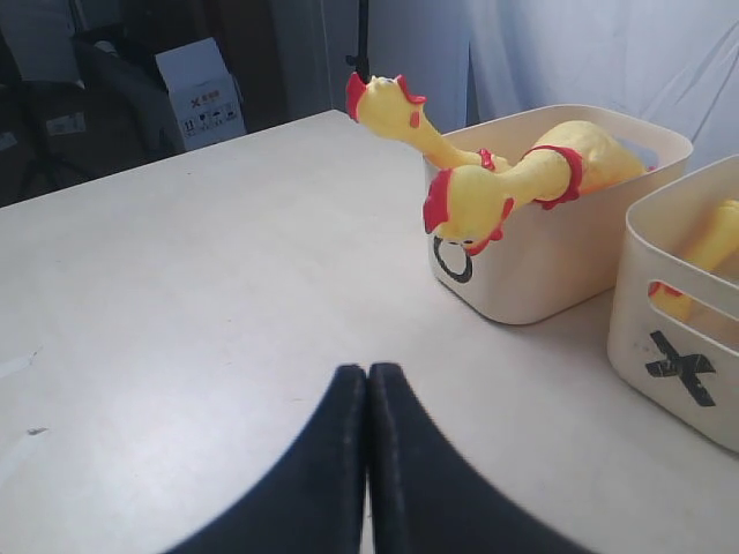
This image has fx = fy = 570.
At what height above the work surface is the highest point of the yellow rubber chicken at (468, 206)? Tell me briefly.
Its top is 21.5 cm up.

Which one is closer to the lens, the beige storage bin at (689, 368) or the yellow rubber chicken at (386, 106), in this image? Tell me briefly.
the beige storage bin

